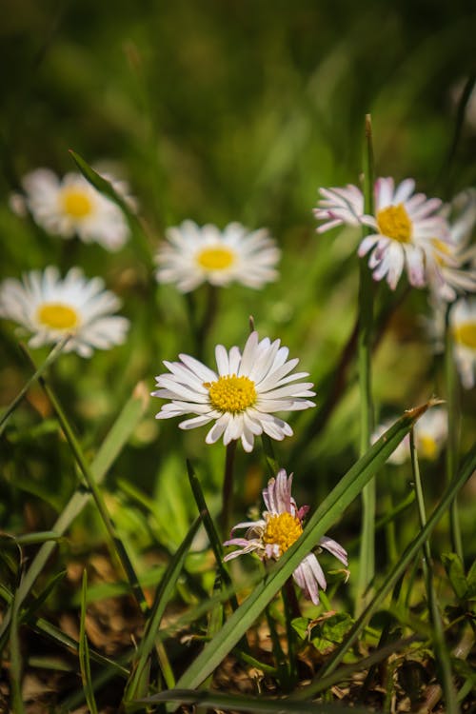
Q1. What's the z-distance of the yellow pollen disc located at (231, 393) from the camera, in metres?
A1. The camera is 0.136m from the yellow pollen disc located at (231, 393).

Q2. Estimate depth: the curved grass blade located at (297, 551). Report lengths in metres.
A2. Looks like 0.129m.

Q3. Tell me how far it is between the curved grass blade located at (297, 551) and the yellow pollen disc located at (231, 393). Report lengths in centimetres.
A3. approx 2.3cm

